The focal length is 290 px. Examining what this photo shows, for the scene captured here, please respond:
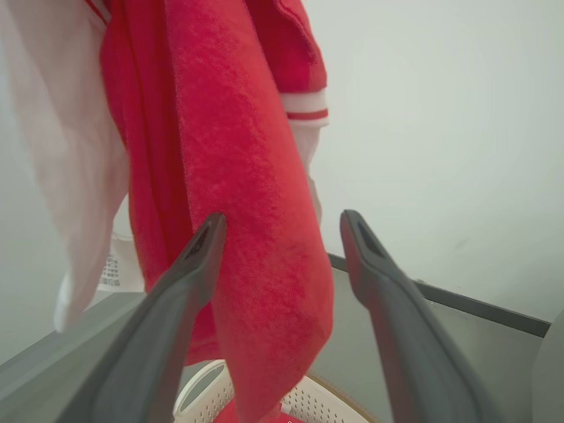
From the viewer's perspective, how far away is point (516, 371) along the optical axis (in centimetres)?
63.1

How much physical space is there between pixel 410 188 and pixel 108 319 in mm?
852

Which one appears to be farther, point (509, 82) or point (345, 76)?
point (345, 76)

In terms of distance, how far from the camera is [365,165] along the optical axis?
0.751 meters

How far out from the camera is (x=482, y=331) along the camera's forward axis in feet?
2.403

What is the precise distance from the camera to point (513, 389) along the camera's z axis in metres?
0.559

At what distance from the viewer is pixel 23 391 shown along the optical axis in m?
0.591

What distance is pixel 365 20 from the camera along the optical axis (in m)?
0.626

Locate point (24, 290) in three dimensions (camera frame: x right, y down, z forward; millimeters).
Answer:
(-577, 178, 614)

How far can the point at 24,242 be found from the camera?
58.1cm

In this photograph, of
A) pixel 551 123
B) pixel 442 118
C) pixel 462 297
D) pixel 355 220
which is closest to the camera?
pixel 355 220

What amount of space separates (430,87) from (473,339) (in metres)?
0.593

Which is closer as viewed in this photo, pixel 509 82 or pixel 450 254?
pixel 509 82

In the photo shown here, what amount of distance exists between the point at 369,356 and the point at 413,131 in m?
0.514

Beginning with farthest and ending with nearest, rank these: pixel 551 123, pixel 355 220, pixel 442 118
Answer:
1. pixel 442 118
2. pixel 551 123
3. pixel 355 220

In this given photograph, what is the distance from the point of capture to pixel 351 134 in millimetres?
740

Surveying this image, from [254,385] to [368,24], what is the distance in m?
0.715

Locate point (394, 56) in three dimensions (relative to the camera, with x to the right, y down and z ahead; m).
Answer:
(0.236, -0.326, 0.621)

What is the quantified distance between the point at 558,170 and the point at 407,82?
321 millimetres

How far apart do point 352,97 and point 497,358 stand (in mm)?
683

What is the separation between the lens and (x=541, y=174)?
0.561 meters

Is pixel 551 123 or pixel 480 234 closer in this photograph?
pixel 551 123

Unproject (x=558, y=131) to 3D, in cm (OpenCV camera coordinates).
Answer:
(48.6, -14.1, 52.3)
